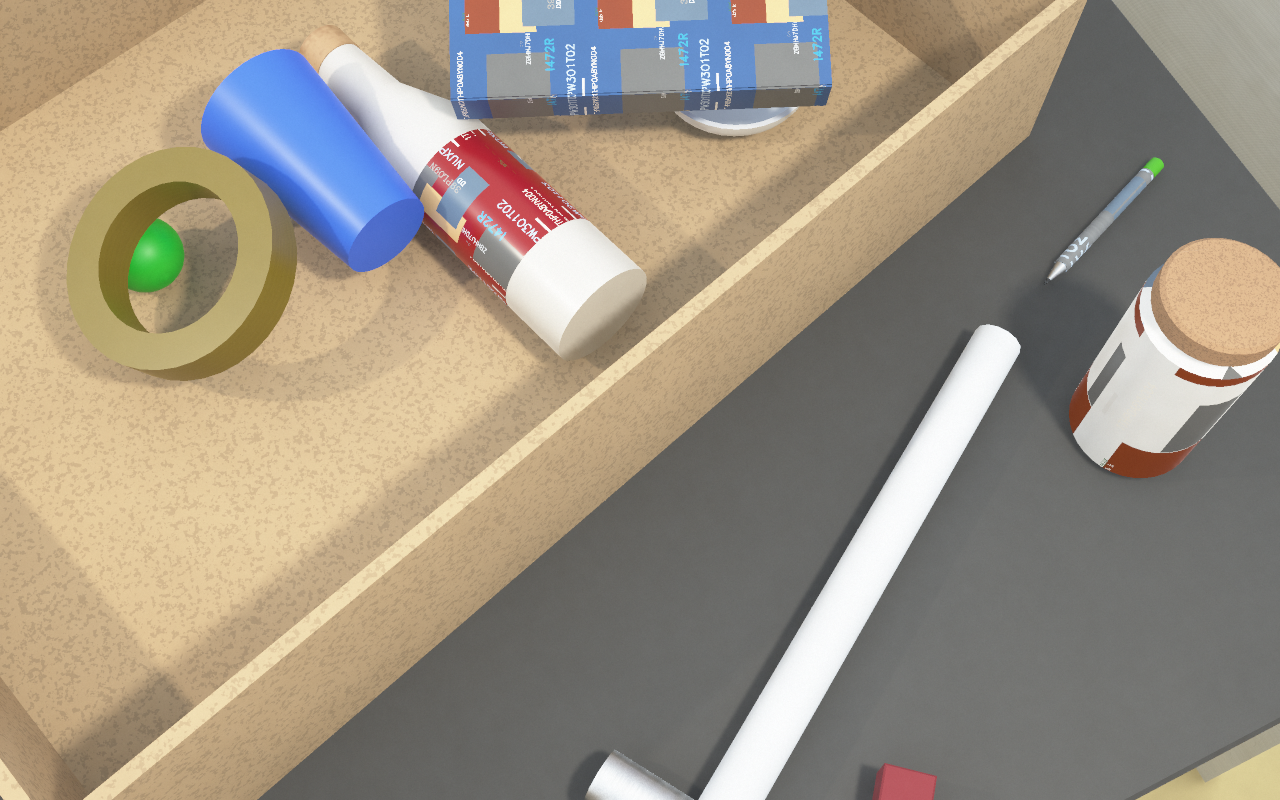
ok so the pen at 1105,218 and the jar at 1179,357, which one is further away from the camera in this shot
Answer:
The pen
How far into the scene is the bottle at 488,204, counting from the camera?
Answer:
70.5 centimeters
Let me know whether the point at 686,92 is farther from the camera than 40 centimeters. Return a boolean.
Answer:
True
